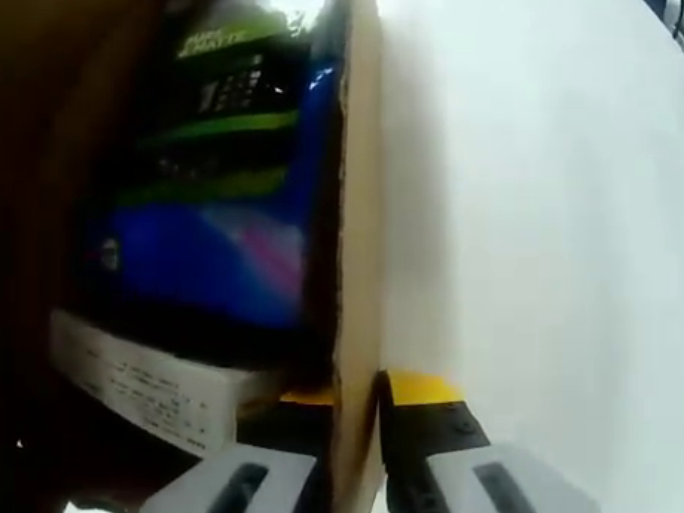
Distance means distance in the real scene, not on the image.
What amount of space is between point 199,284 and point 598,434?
17.2 centimetres

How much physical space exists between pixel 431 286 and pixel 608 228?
92 mm

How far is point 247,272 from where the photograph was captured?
0.287 feet

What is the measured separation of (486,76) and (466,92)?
19 millimetres

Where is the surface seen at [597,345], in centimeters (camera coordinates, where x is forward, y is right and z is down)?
(9.8, 10.8, 4.1)

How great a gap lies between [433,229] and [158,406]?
12.2 centimetres

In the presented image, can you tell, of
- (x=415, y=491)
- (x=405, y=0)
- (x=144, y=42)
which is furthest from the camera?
(x=405, y=0)

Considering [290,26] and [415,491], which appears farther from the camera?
[290,26]

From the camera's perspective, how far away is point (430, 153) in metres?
0.137

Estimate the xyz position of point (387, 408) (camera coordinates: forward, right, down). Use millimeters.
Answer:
(80, 12, 43)

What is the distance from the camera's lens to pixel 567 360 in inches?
3.97

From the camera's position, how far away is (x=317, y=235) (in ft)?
0.298

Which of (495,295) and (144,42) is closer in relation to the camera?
(495,295)

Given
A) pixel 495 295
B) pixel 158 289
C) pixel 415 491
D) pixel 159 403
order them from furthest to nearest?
pixel 495 295
pixel 158 289
pixel 159 403
pixel 415 491

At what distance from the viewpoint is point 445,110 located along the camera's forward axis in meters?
0.140

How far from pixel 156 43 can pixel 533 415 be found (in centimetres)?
27.9

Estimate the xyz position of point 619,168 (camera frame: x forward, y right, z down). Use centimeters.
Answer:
(11.0, 14.3, -4.3)

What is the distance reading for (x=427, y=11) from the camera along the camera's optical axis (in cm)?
16.3

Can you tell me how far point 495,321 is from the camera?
0.113 meters

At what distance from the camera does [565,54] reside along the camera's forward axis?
0.427 ft

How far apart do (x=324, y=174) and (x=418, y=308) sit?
65mm

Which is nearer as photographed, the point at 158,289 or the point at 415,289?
the point at 158,289

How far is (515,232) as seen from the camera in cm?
11.9
